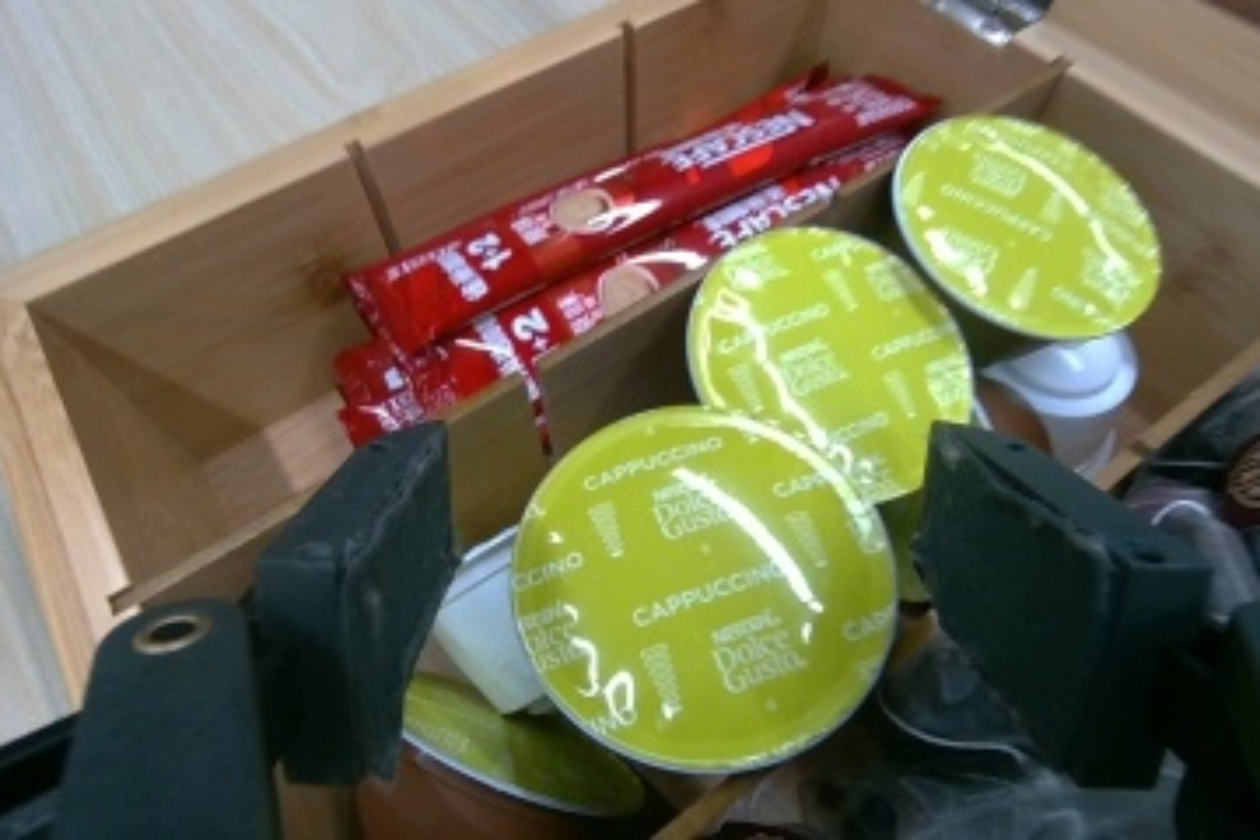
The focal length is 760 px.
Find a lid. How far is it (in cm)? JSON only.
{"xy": [705, 593], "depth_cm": 10.2}
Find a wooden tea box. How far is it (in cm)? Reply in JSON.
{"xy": [152, 341], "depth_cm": 16.2}
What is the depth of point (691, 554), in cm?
10.5
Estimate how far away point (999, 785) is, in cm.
12.1
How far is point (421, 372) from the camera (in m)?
0.162
